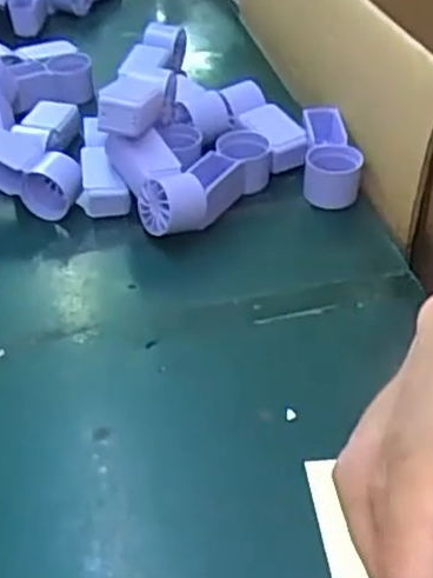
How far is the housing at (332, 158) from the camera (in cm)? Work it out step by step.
Endpoints: (332, 107), (333, 210)
Physical size ≈ 7.6 cm
Apparent size = sqrt((333 - 332)^2 + (210 - 107)^2) = 103 px
Focal length ≈ 770 px
Depth = focal length * physical size / apparent size = 770 * 7.6 / 103 = 56.8 cm
